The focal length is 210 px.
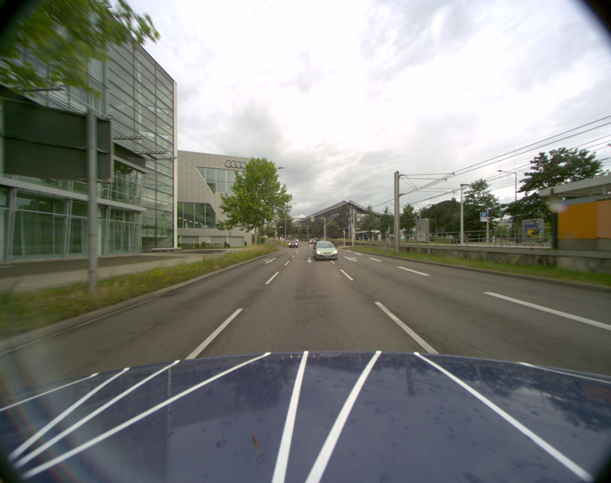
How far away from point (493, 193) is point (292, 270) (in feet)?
134

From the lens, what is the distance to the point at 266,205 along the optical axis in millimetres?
27153

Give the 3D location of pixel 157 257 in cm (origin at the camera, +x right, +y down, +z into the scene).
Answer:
(-1244, 115, 1794)

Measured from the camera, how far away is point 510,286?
7265 mm

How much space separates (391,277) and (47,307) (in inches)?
417

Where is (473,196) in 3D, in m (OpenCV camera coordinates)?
(29.02, -8.16, 37.26)

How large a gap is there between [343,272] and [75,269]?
12770 millimetres

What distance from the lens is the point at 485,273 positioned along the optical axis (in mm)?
9221

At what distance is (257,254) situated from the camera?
20.6 m

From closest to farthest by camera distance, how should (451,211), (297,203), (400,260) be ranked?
(400,260), (451,211), (297,203)

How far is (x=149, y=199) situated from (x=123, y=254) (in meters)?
9.59

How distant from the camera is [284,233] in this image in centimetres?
6380

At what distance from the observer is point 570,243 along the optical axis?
844 centimetres

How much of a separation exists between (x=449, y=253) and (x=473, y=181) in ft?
108

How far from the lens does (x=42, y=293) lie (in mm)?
6078

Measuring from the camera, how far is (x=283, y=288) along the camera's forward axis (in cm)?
781

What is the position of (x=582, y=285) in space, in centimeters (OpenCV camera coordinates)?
(842, 128, 655)

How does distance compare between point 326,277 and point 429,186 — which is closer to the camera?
point 326,277

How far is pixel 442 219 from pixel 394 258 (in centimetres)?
3924

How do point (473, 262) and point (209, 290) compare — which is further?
point (473, 262)

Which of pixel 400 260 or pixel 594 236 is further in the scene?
pixel 400 260

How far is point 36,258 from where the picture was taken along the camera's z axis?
13.0 m

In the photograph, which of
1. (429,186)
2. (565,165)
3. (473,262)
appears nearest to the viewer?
(473,262)
